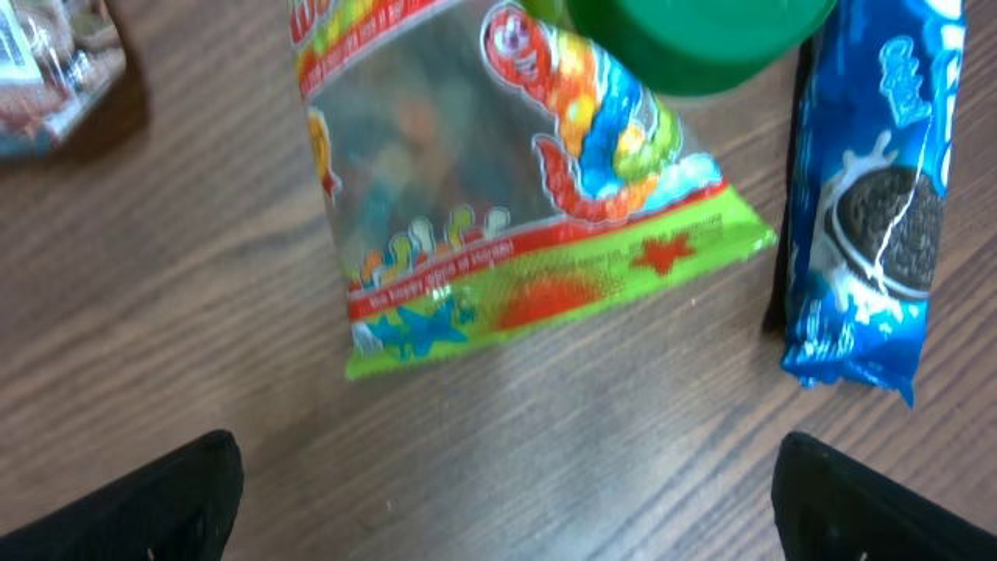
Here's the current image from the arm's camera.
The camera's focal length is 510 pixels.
- L/R of the packet at column 531, row 200 w.r.t. gripper: right
- tool tip to the packet at column 531, row 200 along axis: 0.076 m
- Cam view up-or-down from the gripper's centerline for the packet at column 531, row 200: up
